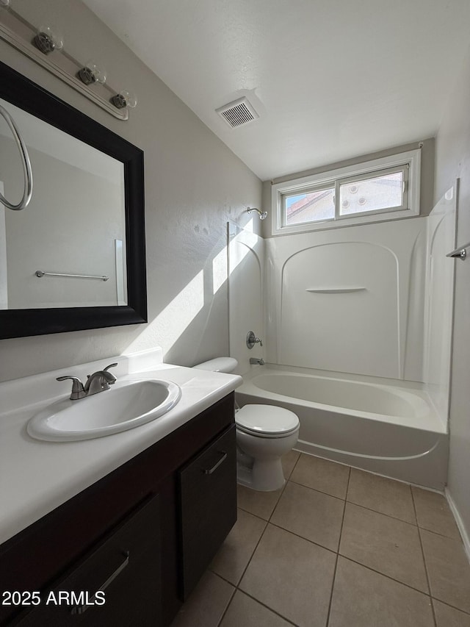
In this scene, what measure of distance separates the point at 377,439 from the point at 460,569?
26.0 inches

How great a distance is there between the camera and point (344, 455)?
1836 mm

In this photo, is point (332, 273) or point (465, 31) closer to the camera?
point (465, 31)

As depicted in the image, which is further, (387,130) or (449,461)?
(387,130)

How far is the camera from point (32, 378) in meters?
0.92

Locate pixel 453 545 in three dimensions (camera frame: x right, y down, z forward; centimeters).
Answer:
(107, 113, 125)

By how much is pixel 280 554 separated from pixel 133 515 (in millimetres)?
931

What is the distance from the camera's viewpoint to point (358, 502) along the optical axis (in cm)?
151

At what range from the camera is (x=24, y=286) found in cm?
93

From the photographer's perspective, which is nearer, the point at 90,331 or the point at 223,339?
the point at 90,331

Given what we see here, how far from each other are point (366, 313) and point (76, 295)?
232cm

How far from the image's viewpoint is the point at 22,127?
3.01 feet

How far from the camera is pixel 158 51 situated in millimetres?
1339

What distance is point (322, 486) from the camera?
5.37 ft

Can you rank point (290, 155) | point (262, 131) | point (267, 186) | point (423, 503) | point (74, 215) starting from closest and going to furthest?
point (74, 215)
point (423, 503)
point (262, 131)
point (290, 155)
point (267, 186)

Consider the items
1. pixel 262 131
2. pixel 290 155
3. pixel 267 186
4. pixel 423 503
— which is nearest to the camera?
pixel 423 503

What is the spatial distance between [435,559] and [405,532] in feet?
0.49

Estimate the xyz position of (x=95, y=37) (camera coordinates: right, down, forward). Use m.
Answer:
(-0.63, -1.25, 1.15)

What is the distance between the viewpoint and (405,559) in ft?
3.87

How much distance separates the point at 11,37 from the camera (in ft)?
2.87

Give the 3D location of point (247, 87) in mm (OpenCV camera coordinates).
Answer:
(80, -1399, 1584)

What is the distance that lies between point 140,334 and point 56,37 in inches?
48.9

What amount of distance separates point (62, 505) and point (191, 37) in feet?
6.34
